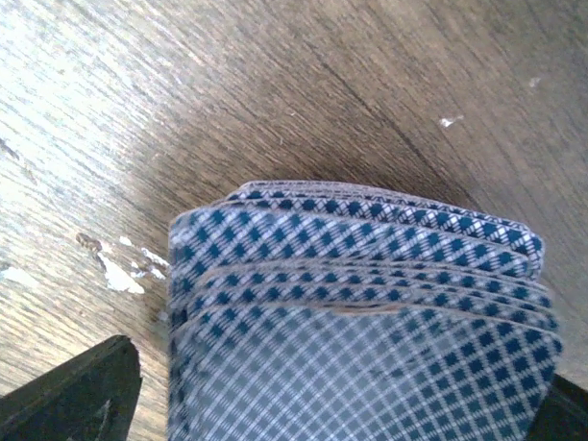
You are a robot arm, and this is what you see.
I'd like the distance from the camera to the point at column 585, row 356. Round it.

The point at column 585, row 356 sits about 11 cm away.

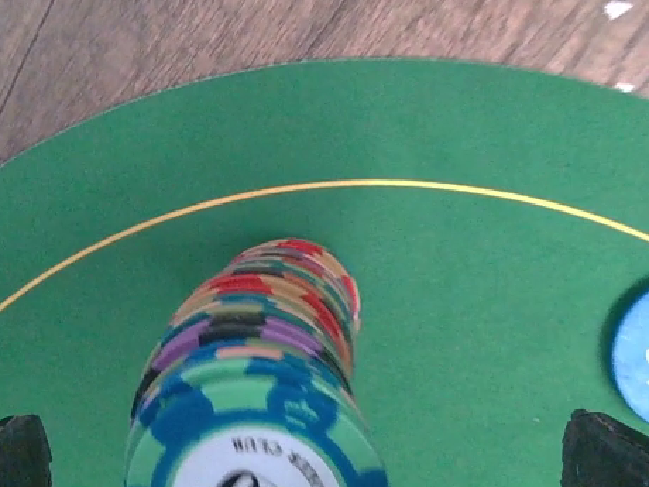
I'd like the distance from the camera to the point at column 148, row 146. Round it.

The point at column 148, row 146 sits about 17 cm away.

